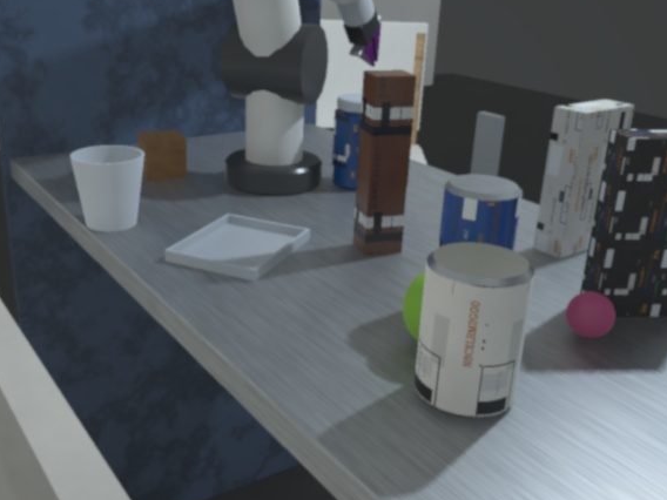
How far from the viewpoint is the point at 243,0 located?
3.024ft

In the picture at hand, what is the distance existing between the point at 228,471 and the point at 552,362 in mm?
1100

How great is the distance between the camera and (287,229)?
2.897ft

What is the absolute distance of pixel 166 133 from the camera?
3.558ft

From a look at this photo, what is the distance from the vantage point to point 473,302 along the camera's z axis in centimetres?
52.6

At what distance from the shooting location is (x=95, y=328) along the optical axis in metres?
1.311

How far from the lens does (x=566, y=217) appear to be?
2.770 feet

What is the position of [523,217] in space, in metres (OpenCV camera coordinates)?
(0.236, -0.040, 0.986)

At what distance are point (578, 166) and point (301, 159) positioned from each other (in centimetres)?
38.1

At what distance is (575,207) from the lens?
848 millimetres

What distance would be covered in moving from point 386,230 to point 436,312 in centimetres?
30.0

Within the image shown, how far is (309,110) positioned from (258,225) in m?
0.576

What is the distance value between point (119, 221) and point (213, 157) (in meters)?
0.339

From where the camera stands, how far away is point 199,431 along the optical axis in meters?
1.522

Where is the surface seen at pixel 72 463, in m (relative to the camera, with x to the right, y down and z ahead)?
(-0.091, 0.075, 0.266)

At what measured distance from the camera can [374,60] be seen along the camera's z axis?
144.6 centimetres

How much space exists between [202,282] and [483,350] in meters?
0.320

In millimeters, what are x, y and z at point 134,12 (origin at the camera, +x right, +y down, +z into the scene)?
(-306, -366, 1170)
